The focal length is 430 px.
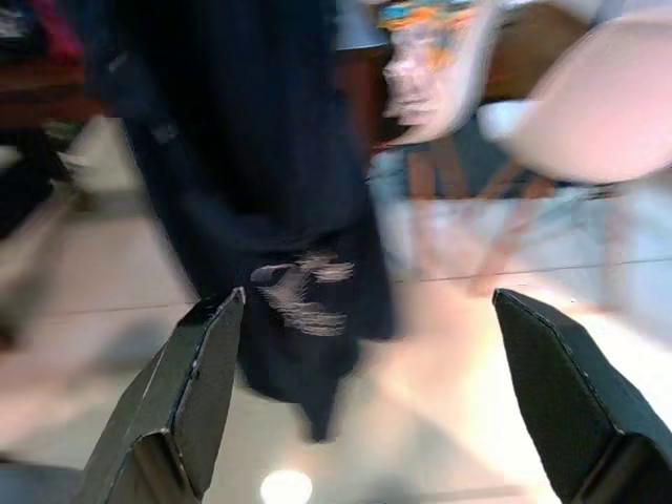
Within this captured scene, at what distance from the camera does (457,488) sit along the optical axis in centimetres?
79.7

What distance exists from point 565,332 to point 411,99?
0.884m

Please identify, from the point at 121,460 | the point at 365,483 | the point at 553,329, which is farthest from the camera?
the point at 365,483

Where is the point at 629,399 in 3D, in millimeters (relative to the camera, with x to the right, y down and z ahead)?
(50, 26, 72)

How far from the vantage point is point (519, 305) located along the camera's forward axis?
0.327ft

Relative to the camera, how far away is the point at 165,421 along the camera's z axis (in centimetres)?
6.8

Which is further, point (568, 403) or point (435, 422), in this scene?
point (435, 422)

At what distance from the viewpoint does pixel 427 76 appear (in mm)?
888

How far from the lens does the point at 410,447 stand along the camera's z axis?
851 mm

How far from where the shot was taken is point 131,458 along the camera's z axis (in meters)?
0.064

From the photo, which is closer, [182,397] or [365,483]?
[182,397]

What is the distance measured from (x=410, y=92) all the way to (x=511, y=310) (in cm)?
86.9

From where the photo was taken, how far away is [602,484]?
7.2 cm

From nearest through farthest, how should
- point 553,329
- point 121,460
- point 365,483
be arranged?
1. point 121,460
2. point 553,329
3. point 365,483

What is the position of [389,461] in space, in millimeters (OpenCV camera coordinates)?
(107, 427, 837)

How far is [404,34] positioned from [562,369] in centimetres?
94.9

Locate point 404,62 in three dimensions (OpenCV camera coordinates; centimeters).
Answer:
(14.6, -38.5, 88.5)

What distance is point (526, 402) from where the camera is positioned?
3.68 inches

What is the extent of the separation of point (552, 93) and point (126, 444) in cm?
91.9

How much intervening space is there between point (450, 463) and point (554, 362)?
86.5cm

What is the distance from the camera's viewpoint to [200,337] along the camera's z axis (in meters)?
0.083

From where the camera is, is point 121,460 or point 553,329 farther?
point 553,329
